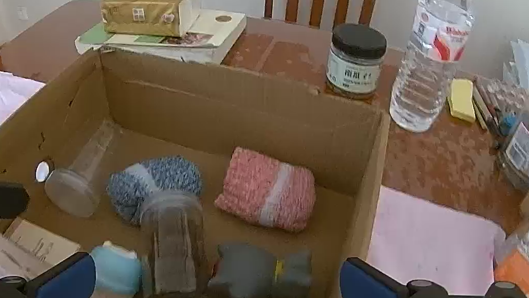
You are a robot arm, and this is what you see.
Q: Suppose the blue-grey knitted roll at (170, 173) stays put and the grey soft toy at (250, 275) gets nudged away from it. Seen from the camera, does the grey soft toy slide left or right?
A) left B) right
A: B) right
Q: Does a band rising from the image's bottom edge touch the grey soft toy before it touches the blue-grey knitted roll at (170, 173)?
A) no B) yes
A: B) yes
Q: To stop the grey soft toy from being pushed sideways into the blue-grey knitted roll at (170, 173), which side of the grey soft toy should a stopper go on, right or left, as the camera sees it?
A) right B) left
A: B) left
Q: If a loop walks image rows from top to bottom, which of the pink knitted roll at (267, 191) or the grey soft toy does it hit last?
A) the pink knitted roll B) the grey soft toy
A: B) the grey soft toy
